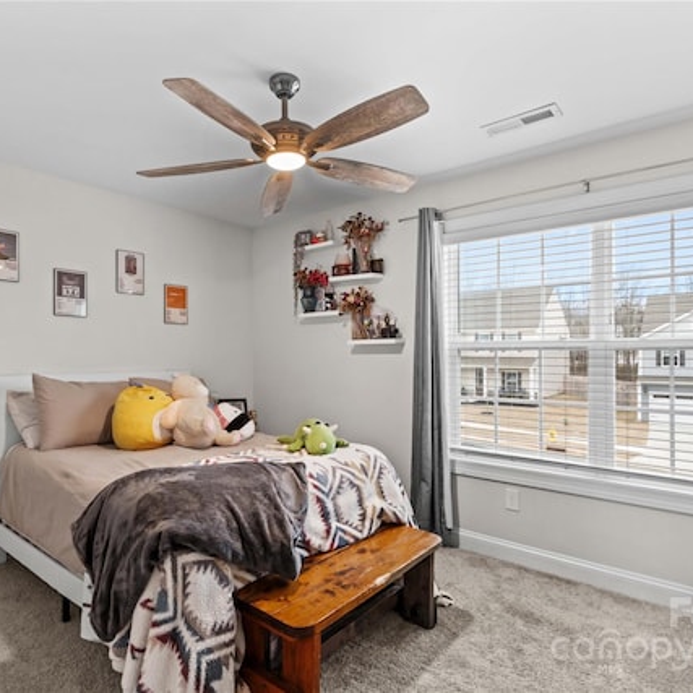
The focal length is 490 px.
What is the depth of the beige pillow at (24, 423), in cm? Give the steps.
Edge pixels: (21, 391), (27, 448)
Actual size ≈ 33.8 cm
Size in the image = sqrt((27 - 21)^2 + (448 - 391)^2) = 57 px
Distance = focal length * actual size / size in the image = 490 * 33.8 / 57 = 290.6 cm
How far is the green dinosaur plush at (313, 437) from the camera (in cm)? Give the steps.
Edge pixels: (277, 441), (348, 442)
Actual size ≈ 37.8 cm
Size in the image = sqrt((348 - 277)^2 + (442 - 441)^2) = 71 px
Distance = focal length * actual size / size in the image = 490 * 37.8 / 71 = 260.9 cm
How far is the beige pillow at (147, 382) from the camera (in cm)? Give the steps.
Edge pixels: (128, 378), (171, 387)
Actual size ≈ 29.8 cm
Size in the image = sqrt((171 - 128)^2 + (387 - 378)^2) = 44 px
Distance = focal length * actual size / size in the image = 490 * 29.8 / 44 = 331.9 cm
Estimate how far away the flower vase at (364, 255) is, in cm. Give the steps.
Edge pixels: (364, 239), (364, 272)
Actual size ≈ 24.3 cm
Size in the image = 272 - 239 = 33 px
Distance = focal length * actual size / size in the image = 490 * 24.3 / 33 = 360.8 cm
